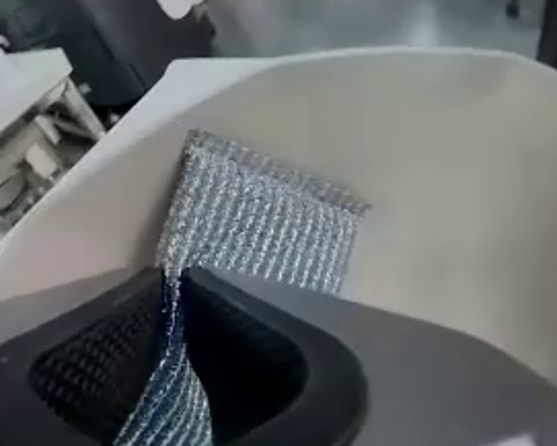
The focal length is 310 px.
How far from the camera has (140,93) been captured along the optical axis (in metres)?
0.918

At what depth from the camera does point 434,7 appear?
1.129 metres

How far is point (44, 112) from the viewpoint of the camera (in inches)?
20.35

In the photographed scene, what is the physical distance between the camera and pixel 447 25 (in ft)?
3.447

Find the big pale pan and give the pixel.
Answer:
[508, 194]

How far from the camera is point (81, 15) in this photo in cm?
64.9

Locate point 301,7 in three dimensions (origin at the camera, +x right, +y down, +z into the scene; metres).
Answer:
(0.186, -1.090, 1.397)

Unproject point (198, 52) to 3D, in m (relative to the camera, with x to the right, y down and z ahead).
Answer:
(-0.315, -0.716, 1.153)

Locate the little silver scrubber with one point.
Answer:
(262, 208)

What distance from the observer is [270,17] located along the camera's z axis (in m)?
1.403

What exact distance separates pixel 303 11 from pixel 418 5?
22.05 inches

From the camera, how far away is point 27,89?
1.415ft

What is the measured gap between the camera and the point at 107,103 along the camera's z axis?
0.931 metres

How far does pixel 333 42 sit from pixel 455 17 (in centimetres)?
51.4
